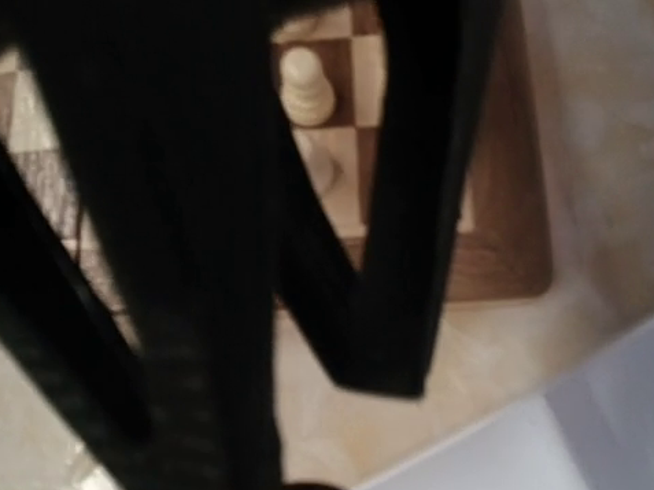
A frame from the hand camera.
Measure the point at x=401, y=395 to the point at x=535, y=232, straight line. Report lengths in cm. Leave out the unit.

10.9

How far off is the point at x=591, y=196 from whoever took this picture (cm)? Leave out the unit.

22.5

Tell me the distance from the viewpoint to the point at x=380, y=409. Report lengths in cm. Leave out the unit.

21.9

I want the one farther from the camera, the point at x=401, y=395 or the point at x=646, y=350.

point at x=646, y=350

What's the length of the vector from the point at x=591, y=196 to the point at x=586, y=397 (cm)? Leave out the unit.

6.5

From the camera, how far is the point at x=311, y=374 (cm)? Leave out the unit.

22.3

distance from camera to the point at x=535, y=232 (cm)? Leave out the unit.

20.0

